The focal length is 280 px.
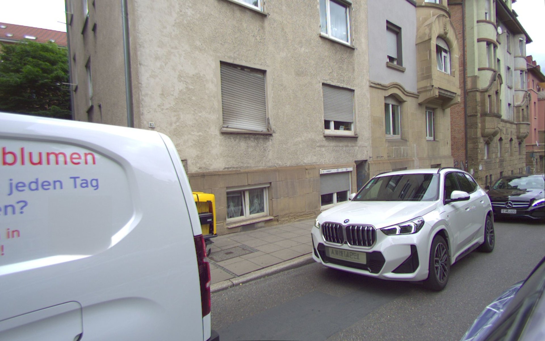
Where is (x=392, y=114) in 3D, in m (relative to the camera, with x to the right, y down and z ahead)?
(5.58, -2.30, 12.76)

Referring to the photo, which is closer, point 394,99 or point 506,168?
point 394,99

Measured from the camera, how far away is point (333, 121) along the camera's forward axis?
9834mm

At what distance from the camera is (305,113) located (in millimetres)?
8758

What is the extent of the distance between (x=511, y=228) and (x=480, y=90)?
650 inches

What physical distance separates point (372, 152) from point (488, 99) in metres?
15.0

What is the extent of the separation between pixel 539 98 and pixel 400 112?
1442 inches

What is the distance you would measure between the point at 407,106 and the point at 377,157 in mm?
3599

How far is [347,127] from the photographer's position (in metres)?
10.8

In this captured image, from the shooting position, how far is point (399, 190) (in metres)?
5.95

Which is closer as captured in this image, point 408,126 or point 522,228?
point 522,228

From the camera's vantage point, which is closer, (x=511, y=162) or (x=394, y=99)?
(x=394, y=99)

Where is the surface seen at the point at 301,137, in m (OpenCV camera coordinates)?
(0.99, -0.89, 8.64)

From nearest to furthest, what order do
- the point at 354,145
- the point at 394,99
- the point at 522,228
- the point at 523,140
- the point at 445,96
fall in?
the point at 522,228, the point at 354,145, the point at 394,99, the point at 445,96, the point at 523,140

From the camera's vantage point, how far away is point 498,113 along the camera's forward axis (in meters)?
20.3

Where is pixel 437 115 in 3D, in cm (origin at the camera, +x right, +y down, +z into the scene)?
(941, -279, 1569)

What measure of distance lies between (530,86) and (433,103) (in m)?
30.6

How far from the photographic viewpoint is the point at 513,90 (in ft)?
87.6

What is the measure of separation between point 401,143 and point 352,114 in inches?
145

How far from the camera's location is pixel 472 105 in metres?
20.0

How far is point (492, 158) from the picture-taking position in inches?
848

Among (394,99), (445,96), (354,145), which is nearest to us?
(354,145)

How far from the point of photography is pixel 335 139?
9.67 metres
